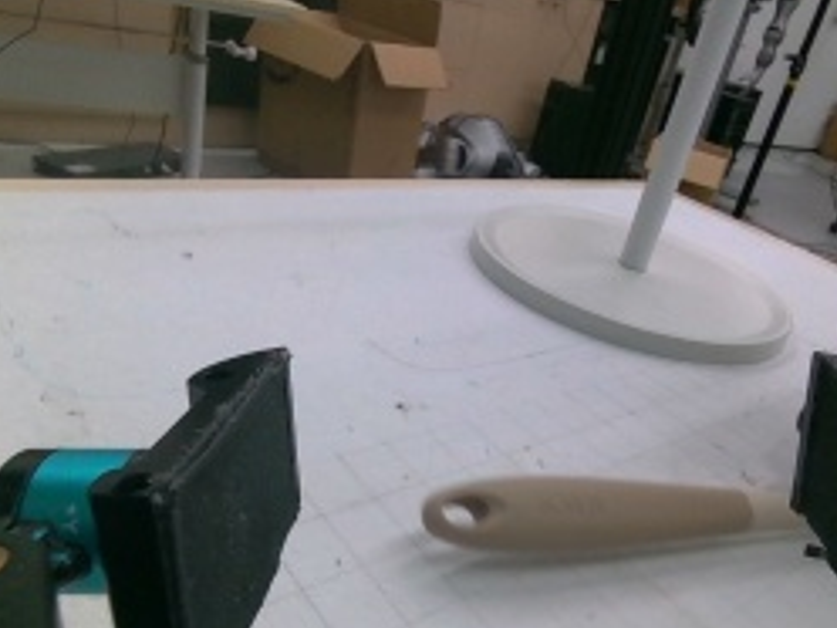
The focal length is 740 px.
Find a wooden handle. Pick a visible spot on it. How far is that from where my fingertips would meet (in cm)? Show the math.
Where the fingertips would meet: pixel (538, 409), depth ≈ 11.4 cm
Wooden handle: pixel (521, 514), depth ≈ 21.9 cm
Forward = object depth − fingertip depth = 21.9 − 11.4 = 10.5 cm
Right of the fingertips ≈ 0.4 cm
Down from the fingertips ≈ 3.8 cm
Distance = √(forward² + right² + down²) = √(10.5² + 0.4² + 3.8²) = 11.2 cm
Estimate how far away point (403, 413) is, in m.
0.288
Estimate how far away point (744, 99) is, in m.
3.461
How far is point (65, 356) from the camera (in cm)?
27.2
